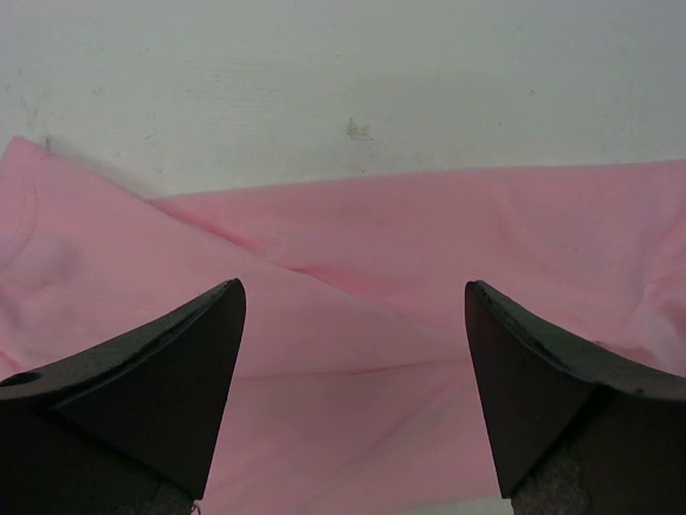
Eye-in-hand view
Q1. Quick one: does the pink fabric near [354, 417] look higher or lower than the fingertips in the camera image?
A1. lower

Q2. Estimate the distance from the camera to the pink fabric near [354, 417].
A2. 29.2 cm

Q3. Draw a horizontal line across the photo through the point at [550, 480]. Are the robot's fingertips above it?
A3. yes

